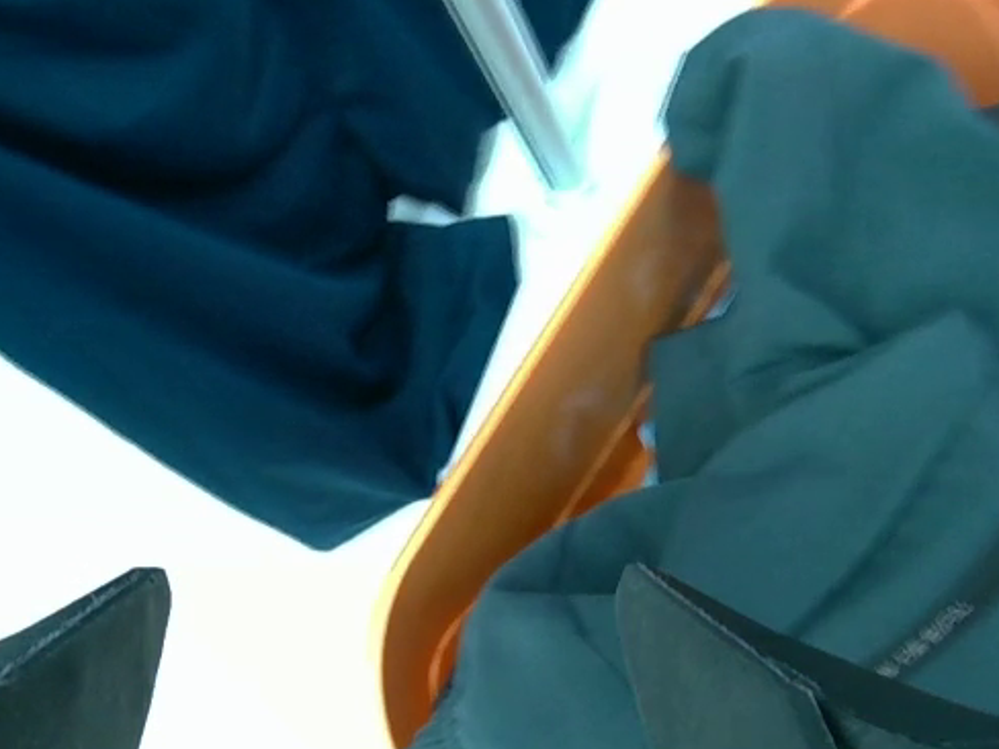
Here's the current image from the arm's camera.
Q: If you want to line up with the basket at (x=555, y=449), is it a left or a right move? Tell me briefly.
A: From what I can see, right.
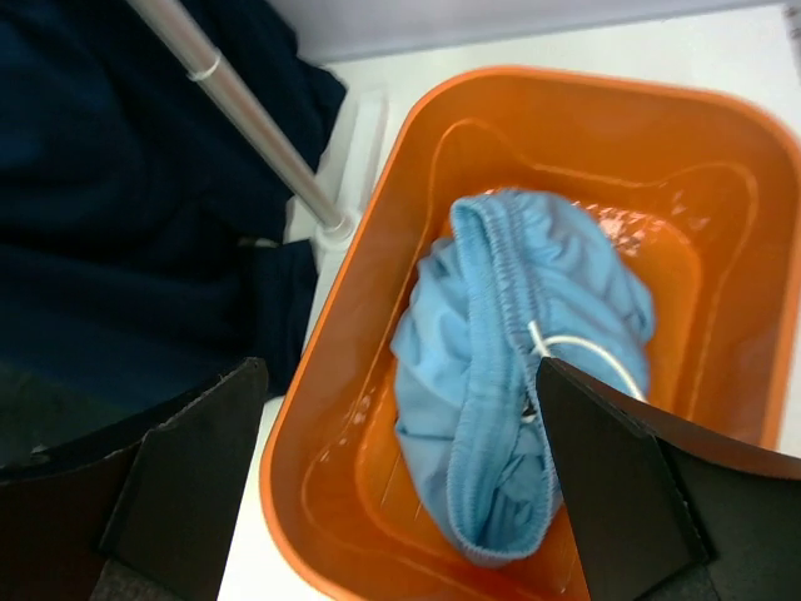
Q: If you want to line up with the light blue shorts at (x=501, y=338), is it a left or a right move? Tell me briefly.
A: From what I can see, right.
